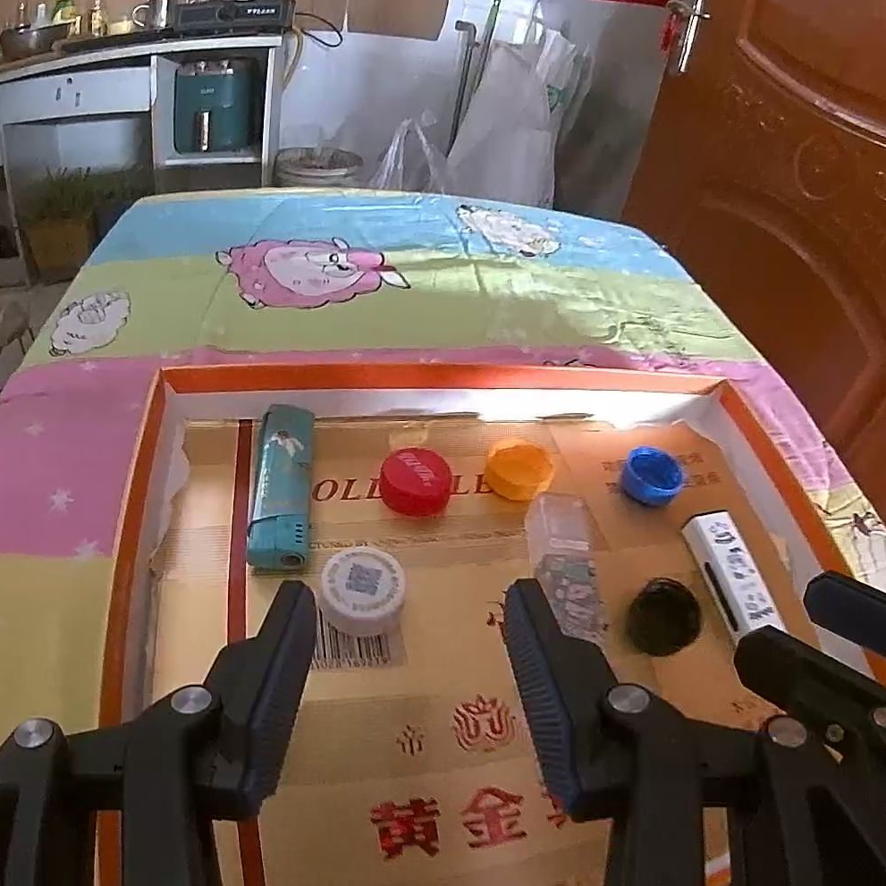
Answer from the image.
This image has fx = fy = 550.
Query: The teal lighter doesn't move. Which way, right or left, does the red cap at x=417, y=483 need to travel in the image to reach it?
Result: left
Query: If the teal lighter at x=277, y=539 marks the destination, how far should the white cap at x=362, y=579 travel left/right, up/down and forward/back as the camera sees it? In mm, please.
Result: left: 31 millimeters, up: 12 millimeters, forward: 9 millimeters
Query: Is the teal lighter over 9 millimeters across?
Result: yes
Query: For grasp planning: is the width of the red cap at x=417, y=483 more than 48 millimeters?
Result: no
